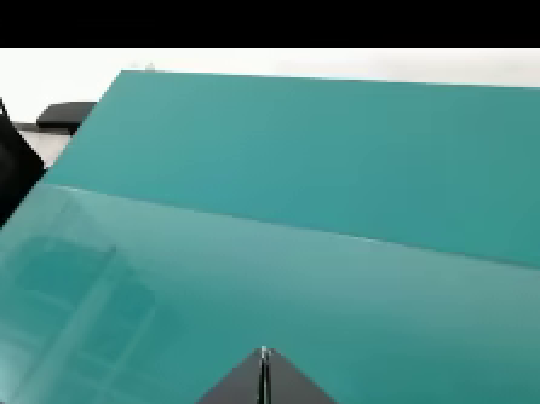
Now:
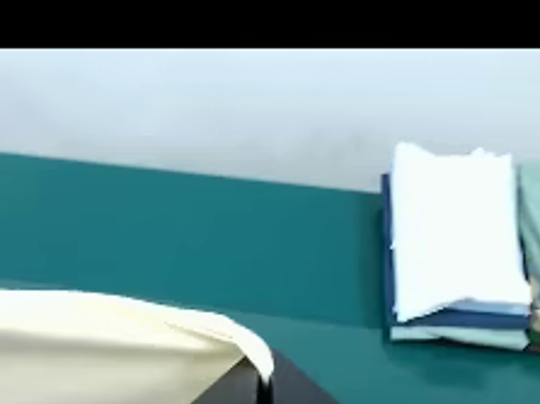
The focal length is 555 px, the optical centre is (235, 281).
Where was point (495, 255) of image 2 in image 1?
out of view
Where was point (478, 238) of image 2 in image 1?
out of view
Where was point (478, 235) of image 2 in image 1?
out of view
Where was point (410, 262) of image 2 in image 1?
out of view
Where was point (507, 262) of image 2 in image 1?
out of view
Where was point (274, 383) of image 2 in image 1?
on the gripper
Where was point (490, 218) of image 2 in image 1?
out of view
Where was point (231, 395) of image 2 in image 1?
on the gripper
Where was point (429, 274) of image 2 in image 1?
out of view
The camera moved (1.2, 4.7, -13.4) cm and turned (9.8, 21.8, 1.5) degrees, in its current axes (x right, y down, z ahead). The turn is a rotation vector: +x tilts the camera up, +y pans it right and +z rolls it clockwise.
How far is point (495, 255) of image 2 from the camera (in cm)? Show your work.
Match in image 1: out of view, so can't triangulate
Depth by eye ≈ 78.2 cm
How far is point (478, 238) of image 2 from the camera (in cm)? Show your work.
Match in image 1: out of view, so can't triangulate
Depth by eye ≈ 80.3 cm
